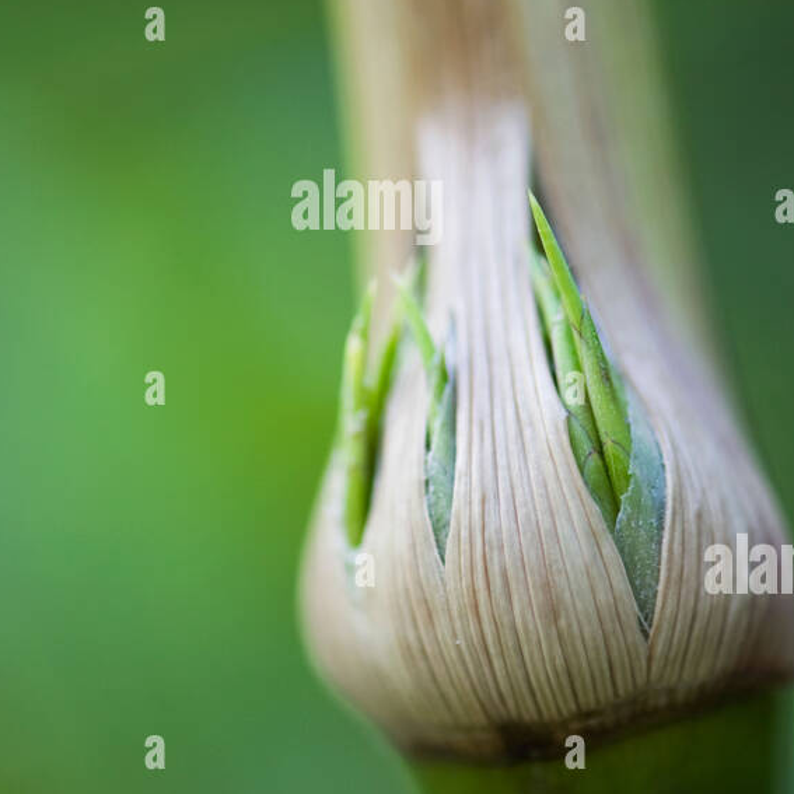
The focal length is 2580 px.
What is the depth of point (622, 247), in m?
0.107
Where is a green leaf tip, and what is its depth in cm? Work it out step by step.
Location: (602, 419)
Opposite edges: (528, 193), (650, 622)
Apparent size = sqrt((650 - 528)**2 + (622 - 193)**2) = 446 px
Actual size ~ 1.7 cm
Distance from the camera = focal length * actual size / apparent size = 2580 * 1.7 / 446 = 9.8 cm
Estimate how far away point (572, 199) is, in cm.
10.8
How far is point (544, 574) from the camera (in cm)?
9.8
